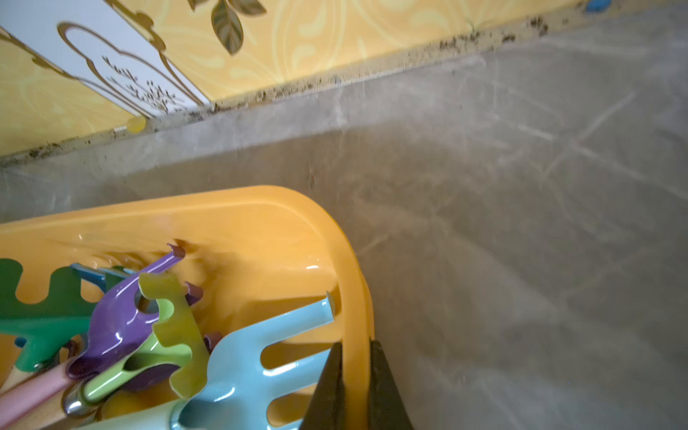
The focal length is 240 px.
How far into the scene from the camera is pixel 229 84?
0.263 m

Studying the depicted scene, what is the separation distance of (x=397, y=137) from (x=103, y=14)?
266 mm

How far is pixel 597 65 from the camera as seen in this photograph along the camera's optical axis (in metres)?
0.144

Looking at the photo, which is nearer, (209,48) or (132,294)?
(132,294)

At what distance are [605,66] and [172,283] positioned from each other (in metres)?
0.294

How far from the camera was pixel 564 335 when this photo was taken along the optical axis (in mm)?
114

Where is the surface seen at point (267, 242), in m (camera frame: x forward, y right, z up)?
(0.145, -0.049, -0.014)

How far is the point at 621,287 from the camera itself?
113 millimetres

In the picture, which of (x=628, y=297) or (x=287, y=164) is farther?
(x=287, y=164)

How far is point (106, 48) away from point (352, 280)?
32.2 centimetres

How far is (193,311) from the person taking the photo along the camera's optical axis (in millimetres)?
171

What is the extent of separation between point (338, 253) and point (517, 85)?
158 mm

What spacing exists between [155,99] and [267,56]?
0.162 meters

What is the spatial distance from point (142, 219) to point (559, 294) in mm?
228

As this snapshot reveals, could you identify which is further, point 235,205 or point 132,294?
point 132,294

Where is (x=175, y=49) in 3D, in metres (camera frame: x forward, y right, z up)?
(0.230, -0.166, 0.148)

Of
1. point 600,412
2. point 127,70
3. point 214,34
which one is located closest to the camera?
point 600,412

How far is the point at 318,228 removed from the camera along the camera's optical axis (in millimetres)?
103

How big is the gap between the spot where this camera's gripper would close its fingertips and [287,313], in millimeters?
63

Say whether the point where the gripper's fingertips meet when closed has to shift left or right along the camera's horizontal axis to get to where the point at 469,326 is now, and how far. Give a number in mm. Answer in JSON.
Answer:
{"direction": "right", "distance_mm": 63}

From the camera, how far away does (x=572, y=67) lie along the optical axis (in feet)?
0.487

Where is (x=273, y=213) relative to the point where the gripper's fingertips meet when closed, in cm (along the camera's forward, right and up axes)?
(2.3, -3.7, 5.2)

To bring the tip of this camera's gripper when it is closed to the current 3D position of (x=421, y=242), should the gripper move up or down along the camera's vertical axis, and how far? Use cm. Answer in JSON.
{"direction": "up", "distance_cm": 3.6}

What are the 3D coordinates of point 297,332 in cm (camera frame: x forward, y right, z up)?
(14.4, -3.0, -6.4)

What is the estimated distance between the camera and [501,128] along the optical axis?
151 millimetres

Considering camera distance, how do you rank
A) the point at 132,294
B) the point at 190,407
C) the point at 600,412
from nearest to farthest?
the point at 600,412 < the point at 190,407 < the point at 132,294

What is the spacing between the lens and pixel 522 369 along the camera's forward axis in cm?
11.6
